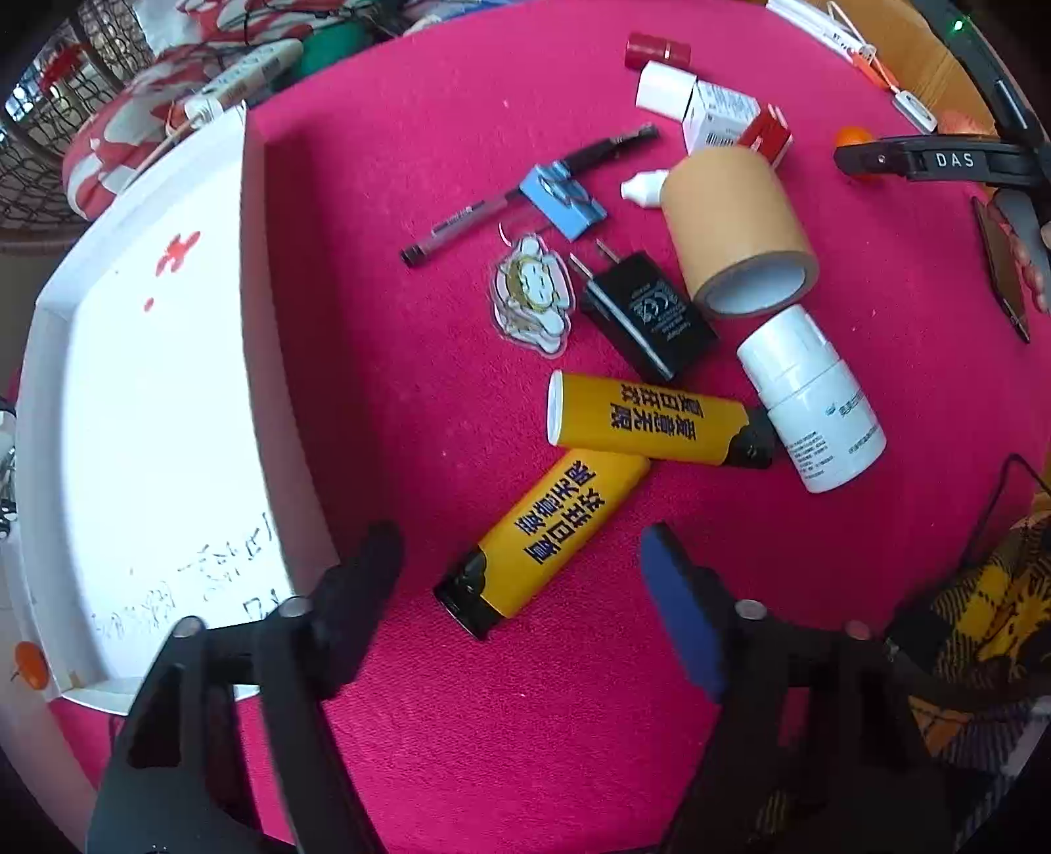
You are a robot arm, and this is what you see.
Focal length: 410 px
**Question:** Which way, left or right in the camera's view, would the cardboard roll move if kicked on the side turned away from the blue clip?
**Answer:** Left

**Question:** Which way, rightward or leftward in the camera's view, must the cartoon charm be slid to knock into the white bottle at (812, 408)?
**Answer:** Rightward

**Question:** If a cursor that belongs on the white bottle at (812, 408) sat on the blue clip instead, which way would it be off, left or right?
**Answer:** Left

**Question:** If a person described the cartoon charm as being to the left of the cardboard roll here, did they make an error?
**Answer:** No

